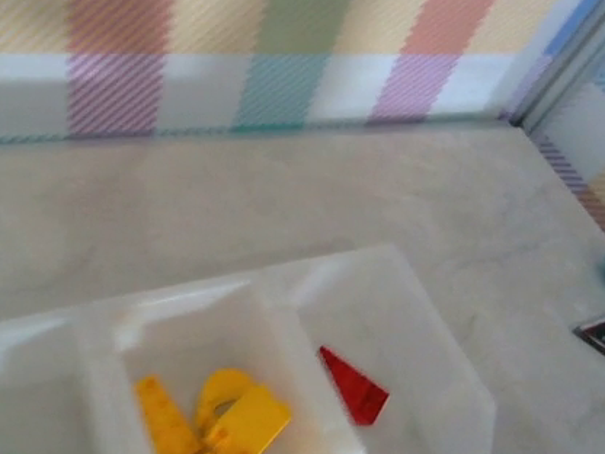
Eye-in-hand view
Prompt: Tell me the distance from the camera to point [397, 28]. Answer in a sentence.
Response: Point [397, 28] sits about 624 millimetres away.

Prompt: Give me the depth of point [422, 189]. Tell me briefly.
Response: 647 millimetres or so.

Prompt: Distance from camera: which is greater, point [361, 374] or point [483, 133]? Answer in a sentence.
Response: Point [483, 133] is farther.

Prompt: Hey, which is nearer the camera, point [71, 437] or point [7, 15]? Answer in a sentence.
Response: Point [71, 437] is closest.

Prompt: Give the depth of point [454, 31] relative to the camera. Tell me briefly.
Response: 665 millimetres or so.

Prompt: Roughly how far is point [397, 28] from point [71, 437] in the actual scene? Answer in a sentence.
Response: I'd say 503 millimetres.

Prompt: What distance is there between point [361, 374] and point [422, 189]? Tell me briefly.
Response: Just about 270 millimetres.

